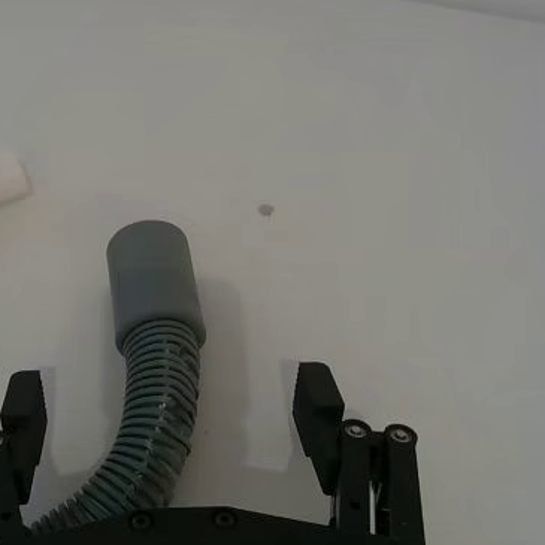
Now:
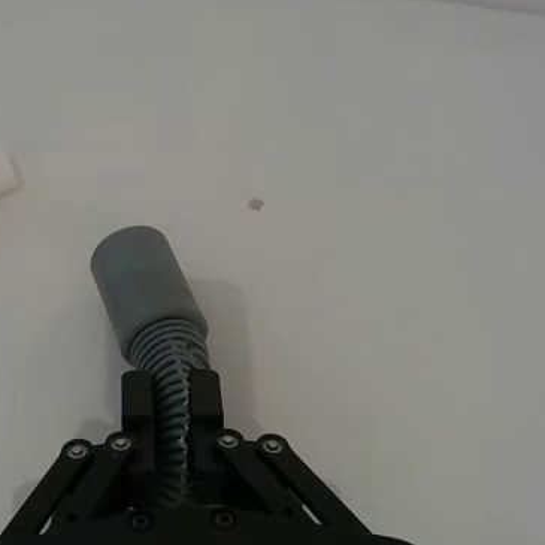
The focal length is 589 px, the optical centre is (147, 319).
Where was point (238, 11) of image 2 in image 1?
[246, 18]
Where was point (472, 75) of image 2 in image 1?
[480, 83]
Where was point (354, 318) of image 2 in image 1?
[365, 324]
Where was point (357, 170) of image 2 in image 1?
[367, 177]
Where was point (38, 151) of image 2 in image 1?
[46, 155]
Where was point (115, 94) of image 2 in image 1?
[124, 99]
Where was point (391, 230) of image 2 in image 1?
[402, 236]
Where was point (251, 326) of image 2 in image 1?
[262, 331]
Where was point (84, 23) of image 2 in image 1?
[92, 28]
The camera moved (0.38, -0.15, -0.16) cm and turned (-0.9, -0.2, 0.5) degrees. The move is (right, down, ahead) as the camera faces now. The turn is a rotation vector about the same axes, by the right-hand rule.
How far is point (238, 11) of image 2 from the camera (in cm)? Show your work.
In image 1: (246, 18)
Lens distortion: small
Corrected for the turn = (246, 18) rotated by (0.9, 0.2, -0.5) degrees = (246, 5)
Disparity in x = 246 - 238 = 8 px, too small to triangulate
Depth by eye ≈ 27.2 cm
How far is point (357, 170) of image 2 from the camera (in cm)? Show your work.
In image 1: (367, 177)
Lens distortion: small
Corrected for the turn = (367, 177) rotated by (0.9, 0.2, -0.5) degrees = (369, 165)
Disparity in x = 369 - 357 = 12 px
Pixels from centre = 369 - 147 = 222 px
Depth = (focal length · move right - pixels from centre · move ahead) / disparity = (589 · 0.38 - 222 · (-0.16)) / 12 = (223.82 - (-35.52)) / 12 = 259.34 / 12 = 21.6 cm
